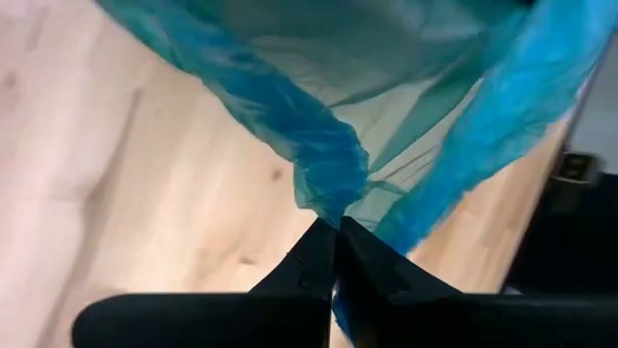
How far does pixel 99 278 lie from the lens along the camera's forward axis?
0.273m

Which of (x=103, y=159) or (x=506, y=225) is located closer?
(x=103, y=159)

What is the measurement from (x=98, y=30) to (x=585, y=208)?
0.650 metres

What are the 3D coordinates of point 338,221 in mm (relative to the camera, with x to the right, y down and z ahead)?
(9, 14, 100)

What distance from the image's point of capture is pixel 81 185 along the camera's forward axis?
25.6cm

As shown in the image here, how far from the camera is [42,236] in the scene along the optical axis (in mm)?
252

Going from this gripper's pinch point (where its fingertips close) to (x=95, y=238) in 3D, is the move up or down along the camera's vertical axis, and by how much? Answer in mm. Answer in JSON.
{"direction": "down", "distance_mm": 34}

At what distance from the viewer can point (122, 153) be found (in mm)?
262

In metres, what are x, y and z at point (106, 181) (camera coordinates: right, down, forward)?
(-0.173, 0.004, 0.262)

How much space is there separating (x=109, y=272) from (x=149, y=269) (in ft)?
0.104

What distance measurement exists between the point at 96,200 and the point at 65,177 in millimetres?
29

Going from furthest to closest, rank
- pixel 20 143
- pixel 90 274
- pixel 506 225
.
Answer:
pixel 506 225 → pixel 90 274 → pixel 20 143

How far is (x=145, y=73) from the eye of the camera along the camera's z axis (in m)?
0.258

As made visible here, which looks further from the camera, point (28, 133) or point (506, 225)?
point (506, 225)

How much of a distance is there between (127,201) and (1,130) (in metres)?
0.098

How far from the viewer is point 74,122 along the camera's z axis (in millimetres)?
246

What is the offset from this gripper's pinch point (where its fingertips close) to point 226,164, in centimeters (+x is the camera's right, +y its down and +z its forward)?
(-9.1, -3.1, 18.7)

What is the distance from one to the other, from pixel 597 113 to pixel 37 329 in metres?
0.764

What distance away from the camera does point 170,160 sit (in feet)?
0.910

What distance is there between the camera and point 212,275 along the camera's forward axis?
31.0 cm

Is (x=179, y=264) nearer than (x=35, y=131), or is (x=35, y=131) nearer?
(x=35, y=131)

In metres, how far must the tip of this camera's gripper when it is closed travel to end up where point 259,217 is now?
0.218

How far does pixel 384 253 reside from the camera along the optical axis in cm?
7.5

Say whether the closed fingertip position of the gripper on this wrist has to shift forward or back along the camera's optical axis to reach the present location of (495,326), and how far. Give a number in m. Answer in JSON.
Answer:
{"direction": "back", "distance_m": 0.074}

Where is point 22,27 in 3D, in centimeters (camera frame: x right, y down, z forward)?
(-20.9, -10.8, 22.5)

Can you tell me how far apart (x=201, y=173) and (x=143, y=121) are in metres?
0.065

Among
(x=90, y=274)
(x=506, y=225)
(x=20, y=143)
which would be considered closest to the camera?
(x=20, y=143)
